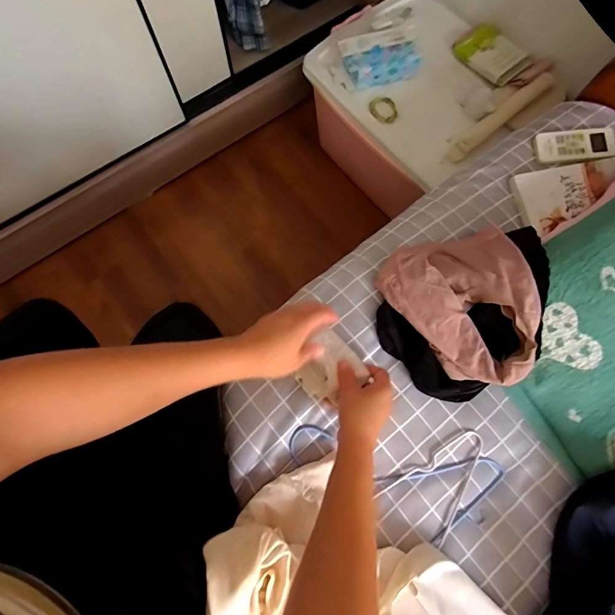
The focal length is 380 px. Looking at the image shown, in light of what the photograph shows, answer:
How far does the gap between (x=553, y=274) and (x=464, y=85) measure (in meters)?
0.63

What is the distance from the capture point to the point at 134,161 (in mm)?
1064

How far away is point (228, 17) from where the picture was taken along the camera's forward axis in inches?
42.48

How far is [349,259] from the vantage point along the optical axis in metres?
0.62

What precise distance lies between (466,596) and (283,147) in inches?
47.21

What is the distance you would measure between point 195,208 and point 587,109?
3.274 feet

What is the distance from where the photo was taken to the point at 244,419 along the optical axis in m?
0.53

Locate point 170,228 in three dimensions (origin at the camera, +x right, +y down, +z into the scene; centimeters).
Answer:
(-41.8, -24.3, 116.9)

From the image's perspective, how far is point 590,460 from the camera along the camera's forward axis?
1.690 ft

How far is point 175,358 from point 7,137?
0.95 m

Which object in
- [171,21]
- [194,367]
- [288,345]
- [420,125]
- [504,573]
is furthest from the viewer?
[171,21]

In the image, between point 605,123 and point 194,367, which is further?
point 605,123

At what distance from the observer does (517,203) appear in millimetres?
643

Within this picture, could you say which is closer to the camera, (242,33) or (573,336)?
(573,336)

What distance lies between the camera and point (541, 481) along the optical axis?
527 millimetres

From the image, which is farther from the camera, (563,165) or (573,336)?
(563,165)

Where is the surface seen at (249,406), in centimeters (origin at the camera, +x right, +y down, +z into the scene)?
(-8.0, 13.7, 53.1)

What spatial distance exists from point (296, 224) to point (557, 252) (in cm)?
74.7

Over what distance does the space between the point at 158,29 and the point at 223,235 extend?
1.856 ft

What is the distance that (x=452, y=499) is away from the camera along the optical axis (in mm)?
519

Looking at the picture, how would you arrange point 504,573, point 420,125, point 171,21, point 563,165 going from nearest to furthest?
point 504,573, point 563,165, point 420,125, point 171,21

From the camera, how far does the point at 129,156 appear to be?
3.474 feet

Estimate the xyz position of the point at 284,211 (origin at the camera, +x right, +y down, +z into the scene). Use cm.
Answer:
(-7.0, -29.3, 116.1)
